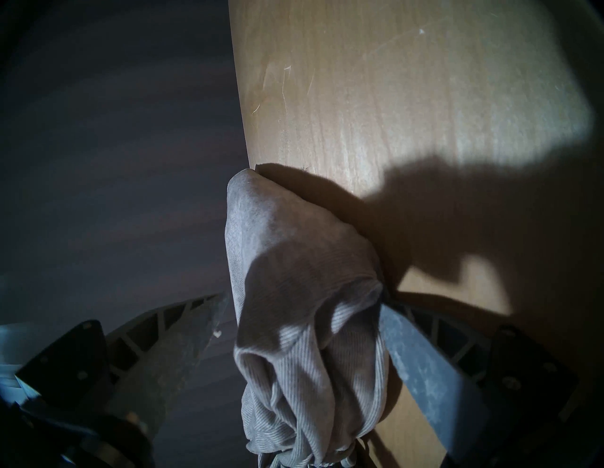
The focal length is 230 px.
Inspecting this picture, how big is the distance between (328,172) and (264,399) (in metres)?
0.123

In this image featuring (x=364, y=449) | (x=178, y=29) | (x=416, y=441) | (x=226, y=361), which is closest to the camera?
(x=416, y=441)

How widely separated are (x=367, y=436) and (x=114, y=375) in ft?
0.706

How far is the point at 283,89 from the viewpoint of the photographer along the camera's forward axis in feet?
0.544

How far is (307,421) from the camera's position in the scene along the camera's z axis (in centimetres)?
8.9

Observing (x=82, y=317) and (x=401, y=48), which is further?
(x=82, y=317)

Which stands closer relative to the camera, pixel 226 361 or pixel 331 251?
pixel 331 251

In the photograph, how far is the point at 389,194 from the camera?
0.097 metres

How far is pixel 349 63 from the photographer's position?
0.097 m

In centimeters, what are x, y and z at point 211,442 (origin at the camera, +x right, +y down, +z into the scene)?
(-55.8, 134.7, 123.4)

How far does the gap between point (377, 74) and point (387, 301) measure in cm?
9.5

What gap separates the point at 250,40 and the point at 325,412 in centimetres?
30.4

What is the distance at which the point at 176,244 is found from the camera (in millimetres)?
808

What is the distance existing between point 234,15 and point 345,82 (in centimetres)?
25.6

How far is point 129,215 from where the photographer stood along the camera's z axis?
0.714 metres

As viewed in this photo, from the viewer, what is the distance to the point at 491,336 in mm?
65

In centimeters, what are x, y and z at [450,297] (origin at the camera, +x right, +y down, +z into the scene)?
(5.6, 2.4, 7.9)

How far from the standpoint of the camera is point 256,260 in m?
0.105

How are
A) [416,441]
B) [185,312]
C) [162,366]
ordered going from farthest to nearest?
[416,441] > [185,312] > [162,366]

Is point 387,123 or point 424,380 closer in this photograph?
point 424,380

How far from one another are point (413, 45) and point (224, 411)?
1611 millimetres

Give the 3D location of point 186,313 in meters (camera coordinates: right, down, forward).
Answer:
(-0.041, 0.030, 0.081)

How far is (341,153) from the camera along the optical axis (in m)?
0.122
